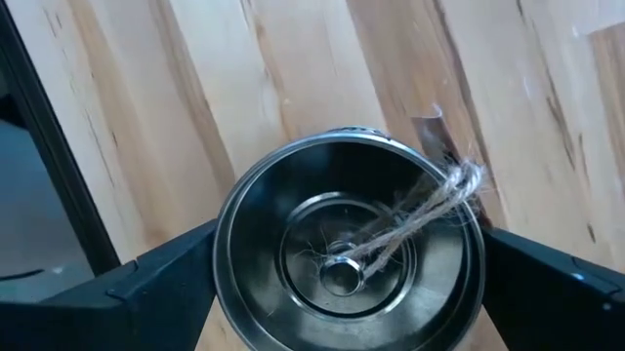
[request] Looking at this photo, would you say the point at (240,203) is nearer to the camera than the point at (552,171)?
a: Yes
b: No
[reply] a
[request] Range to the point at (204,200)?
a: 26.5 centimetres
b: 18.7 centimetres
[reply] b
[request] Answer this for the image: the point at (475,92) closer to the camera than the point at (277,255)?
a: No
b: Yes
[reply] a
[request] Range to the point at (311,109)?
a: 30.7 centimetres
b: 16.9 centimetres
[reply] b
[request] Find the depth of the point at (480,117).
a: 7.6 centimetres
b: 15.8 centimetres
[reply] b
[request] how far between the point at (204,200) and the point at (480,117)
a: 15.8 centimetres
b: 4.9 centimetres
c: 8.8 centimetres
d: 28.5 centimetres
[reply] a
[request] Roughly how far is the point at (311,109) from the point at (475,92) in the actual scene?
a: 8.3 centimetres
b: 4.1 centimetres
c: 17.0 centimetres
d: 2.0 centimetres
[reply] a
